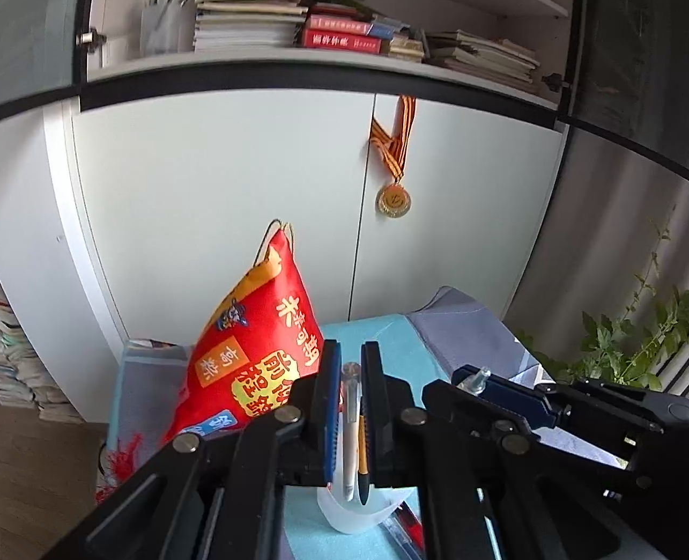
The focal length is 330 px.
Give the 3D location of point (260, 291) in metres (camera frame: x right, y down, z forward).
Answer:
(-0.072, 0.010, 0.279)

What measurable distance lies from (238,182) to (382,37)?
1.141 ft

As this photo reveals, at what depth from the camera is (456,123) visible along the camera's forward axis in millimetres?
552

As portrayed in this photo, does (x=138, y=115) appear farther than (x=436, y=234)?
No

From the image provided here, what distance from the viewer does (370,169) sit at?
565mm

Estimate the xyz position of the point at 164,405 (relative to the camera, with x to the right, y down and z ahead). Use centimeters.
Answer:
(-21.1, 14.8, 32.5)

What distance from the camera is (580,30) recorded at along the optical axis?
1.517 ft

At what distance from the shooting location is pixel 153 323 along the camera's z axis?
0.614 meters

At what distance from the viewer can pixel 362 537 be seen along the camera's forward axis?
236mm

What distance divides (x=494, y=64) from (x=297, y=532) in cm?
93.3

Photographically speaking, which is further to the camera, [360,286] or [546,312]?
[546,312]

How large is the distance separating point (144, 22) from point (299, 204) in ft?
1.433

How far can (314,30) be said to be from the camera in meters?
0.410

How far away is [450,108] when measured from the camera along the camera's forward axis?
533mm

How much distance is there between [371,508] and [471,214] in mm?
646

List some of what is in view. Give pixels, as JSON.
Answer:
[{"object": "white pen", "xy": [352, 426]}]

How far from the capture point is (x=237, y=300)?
0.280 m
